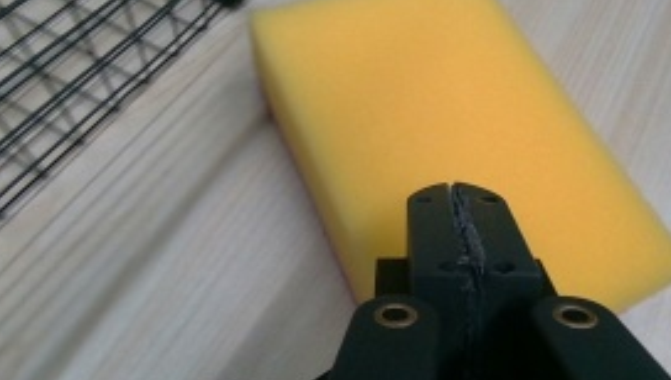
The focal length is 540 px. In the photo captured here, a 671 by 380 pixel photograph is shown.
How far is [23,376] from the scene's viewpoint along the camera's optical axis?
12.9 cm

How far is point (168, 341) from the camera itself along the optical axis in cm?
13.4

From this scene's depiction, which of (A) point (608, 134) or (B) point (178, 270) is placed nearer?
(B) point (178, 270)

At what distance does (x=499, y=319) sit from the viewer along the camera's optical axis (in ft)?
0.242

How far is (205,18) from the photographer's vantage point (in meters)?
0.183

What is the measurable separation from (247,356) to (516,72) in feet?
0.338

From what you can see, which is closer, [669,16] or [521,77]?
[521,77]

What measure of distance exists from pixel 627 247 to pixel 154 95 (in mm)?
137

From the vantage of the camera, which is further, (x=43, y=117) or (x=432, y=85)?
(x=43, y=117)

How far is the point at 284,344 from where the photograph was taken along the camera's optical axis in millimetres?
134

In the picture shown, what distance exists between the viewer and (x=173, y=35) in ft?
0.586

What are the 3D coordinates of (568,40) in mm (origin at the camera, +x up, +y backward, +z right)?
(55, -187, 85)

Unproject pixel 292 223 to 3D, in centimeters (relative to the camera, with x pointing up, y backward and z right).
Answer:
(-0.9, -14.9, -1.1)

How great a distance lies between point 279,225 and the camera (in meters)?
0.149

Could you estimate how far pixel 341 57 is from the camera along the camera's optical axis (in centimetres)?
13.9

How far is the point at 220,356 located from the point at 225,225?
34mm

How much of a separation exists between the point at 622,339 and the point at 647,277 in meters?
0.056
